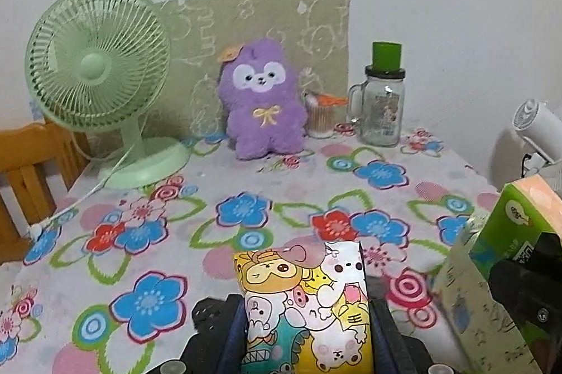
would the purple plush toy at (263, 101) be more than 0.056 m across
Return JSON. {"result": true}
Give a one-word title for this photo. Tabletop
For this photo, is the purple plush toy at (263, 101) or the green desk fan at (98, 88) closer to the camera? Return JSON. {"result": "green desk fan"}
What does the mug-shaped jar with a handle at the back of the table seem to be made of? It seems to be made of clear glass.
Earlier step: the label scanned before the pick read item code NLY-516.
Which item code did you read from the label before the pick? Item code NLY-516
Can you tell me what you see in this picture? I see a table with a floral cloth holding a fan, a plush toy, a glass jar and a green carton, with a colorful cartoon-printed item at my gripper.
